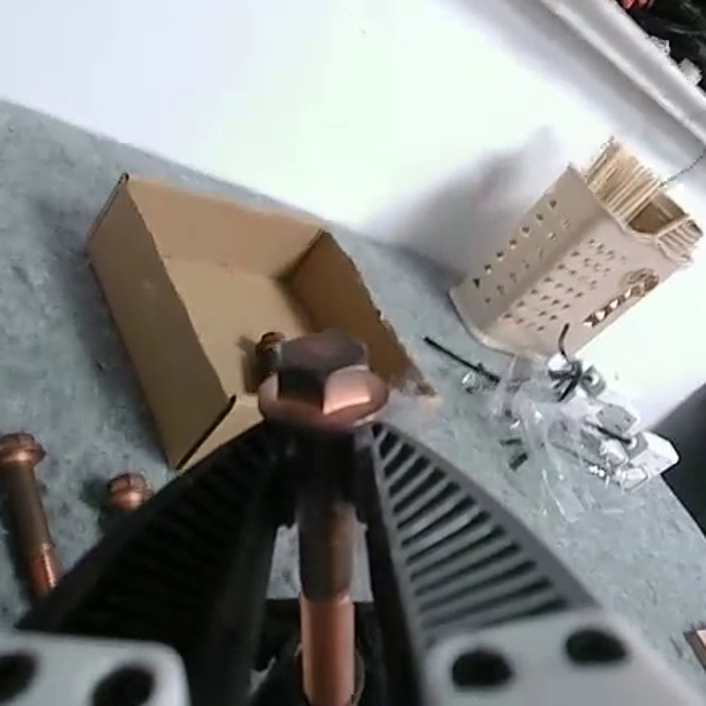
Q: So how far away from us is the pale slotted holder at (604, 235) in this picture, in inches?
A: 23.3 inches
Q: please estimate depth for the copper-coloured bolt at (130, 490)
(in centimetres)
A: 28.0 centimetres
